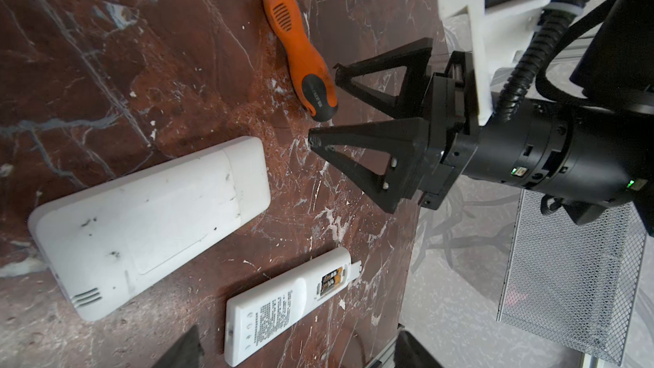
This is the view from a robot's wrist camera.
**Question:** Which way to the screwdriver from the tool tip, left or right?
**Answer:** right

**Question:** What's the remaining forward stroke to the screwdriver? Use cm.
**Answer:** 16.9 centimetres

